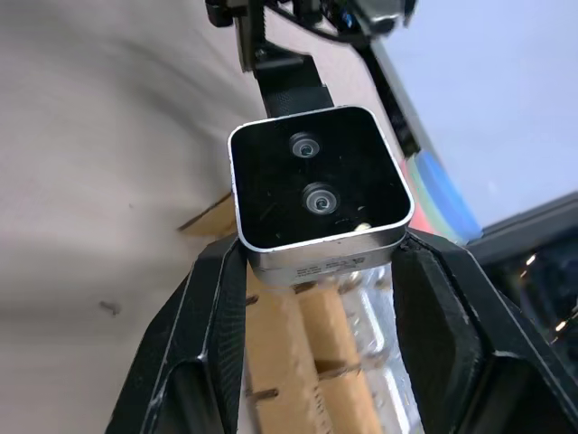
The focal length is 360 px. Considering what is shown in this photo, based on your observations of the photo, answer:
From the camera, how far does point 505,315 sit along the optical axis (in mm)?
61

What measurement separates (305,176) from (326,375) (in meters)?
0.14

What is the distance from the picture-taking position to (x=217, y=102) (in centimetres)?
27.2

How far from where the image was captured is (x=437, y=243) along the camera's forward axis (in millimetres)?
85

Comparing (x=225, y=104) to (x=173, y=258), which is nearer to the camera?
(x=173, y=258)

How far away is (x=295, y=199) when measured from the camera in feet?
0.31

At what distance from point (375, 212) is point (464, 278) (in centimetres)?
2.8

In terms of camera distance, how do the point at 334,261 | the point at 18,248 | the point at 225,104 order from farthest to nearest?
the point at 225,104 > the point at 18,248 > the point at 334,261

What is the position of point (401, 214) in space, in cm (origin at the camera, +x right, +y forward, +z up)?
(2.9, 8.9, 0.0)

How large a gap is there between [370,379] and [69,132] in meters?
0.21

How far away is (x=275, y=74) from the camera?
0.17m

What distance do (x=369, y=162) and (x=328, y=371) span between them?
0.14m

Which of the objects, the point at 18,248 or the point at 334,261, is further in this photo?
the point at 18,248

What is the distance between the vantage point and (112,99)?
0.20 m

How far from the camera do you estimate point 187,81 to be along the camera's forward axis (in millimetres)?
256

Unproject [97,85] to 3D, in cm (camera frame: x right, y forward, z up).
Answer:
(-10.2, 19.2, 7.1)

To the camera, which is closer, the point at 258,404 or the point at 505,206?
the point at 258,404

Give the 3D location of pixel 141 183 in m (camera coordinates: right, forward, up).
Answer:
(-0.075, 0.188, 0.018)

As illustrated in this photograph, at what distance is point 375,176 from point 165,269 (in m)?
0.12

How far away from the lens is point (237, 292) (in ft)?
0.29

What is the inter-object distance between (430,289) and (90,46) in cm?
22.2

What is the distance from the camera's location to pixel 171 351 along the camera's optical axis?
61 mm

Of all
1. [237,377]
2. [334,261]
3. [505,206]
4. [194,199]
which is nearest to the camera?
[237,377]
